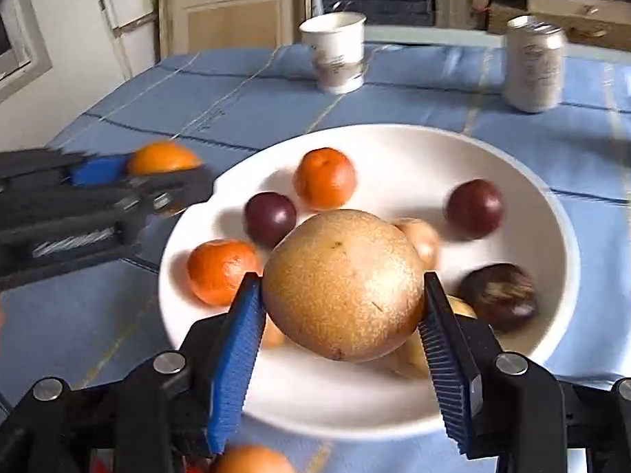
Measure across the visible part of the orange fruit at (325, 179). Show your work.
True size ≈ 4.3 cm
Endpoints: (294, 179), (356, 179)
Apparent size = 356 - 294 = 62 px
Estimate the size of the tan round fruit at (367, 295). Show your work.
True size ≈ 4.3 cm
Endpoints: (274, 249), (418, 321)
Apparent size = √((418 - 274)² + (321 - 249)²) = 161 px
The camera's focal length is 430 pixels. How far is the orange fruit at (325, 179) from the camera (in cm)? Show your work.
Distance from the camera = focal length · true size / apparent size = 430 · 4.3 / 62 = 29.8 cm
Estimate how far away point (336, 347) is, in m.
0.103
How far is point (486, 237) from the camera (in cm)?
27.0
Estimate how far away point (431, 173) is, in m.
0.325
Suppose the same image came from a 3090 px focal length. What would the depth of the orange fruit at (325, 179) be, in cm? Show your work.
Distance from the camera = focal length · true size / apparent size = 3090 · 4.3 / 62 = 214.3 cm
